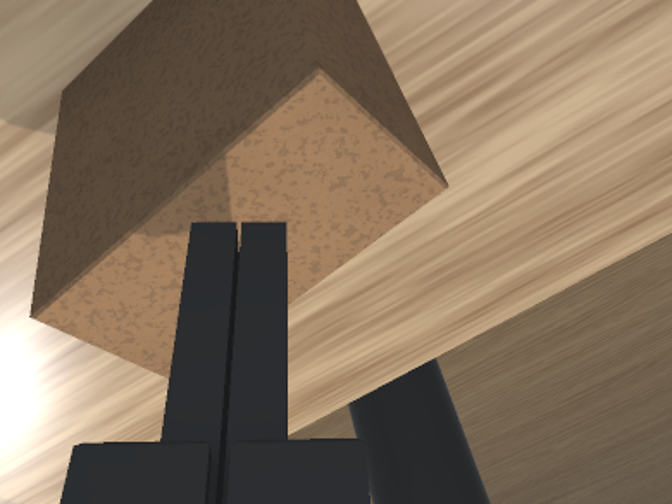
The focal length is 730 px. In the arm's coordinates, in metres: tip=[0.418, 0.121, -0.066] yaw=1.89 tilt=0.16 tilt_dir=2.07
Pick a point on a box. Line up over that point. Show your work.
Box: pixel (223, 138)
Where the gripper would land: (234, 204)
Error right in the image ≈ -0.001 m
Error up in the image ≈ 0.015 m
Image right, in the arm's axes = (cos(yaw), sin(yaw)) = (cos(1.89), sin(1.89)) = (-0.314, 0.949)
Image up, in the arm's axes = (-sin(yaw), cos(yaw)) = (-0.949, -0.314)
Move = error right · image right + error up · image up = -0.001 · (-0.314, 0.949) + 0.015 · (-0.949, -0.314) = (-0.014, -0.006) m
New position = tip + move = (0.418, 0.121) + (-0.014, -0.006) = (0.404, 0.115) m
Length of the move = √((-0.014)² + (-0.006)²) = 0.015 m
Lined up already (within 0.02 m)? 0.015 < 0.02, so yes
